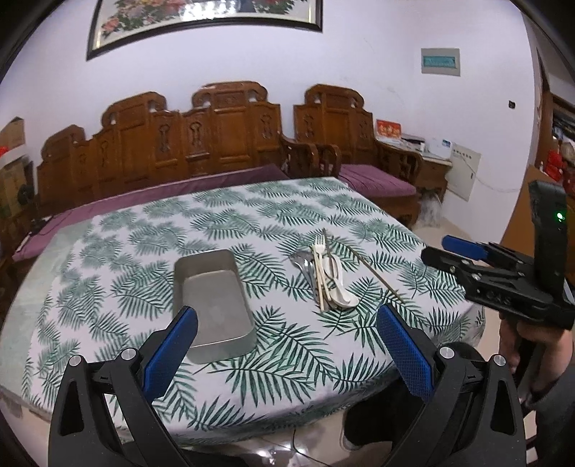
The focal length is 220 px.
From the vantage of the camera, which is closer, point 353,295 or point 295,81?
point 353,295

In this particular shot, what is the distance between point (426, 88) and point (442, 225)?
1342 mm

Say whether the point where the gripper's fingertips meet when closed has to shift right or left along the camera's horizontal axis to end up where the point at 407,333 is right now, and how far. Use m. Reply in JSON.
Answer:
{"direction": "right", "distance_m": 0.057}

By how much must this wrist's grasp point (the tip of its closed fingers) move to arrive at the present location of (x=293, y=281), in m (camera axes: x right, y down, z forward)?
(0.012, 0.040, 0.313)

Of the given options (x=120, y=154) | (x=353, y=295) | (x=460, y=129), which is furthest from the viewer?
(x=460, y=129)

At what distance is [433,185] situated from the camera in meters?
1.52

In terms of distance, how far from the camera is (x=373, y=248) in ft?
1.77

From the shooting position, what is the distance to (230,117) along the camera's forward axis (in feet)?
4.26

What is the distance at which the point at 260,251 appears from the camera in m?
0.52

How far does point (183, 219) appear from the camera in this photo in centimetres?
65.1

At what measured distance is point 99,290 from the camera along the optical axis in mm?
377

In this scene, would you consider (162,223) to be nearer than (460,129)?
Yes

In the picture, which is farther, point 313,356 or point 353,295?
point 353,295

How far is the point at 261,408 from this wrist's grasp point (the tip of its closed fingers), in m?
0.22

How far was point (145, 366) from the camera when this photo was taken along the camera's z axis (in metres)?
0.07

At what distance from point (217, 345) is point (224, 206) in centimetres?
53.0

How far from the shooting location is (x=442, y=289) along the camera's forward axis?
1.361ft

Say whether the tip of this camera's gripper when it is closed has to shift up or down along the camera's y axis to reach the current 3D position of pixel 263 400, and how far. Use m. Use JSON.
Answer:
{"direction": "down", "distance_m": 0.178}

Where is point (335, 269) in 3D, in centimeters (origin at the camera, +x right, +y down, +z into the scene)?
(10.0, 5.3, 45.3)

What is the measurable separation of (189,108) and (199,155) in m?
0.36

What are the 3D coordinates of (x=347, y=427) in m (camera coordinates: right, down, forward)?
(0.197, 0.596, 0.517)

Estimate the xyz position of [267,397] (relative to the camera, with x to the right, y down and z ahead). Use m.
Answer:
(-0.027, 0.211, 0.250)

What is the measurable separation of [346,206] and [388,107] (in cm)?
158.1

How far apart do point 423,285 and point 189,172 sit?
1.44 meters

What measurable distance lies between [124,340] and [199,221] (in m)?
0.42

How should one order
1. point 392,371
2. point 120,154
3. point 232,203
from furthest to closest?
1. point 120,154
2. point 232,203
3. point 392,371

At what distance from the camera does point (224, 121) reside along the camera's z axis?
1.30 metres
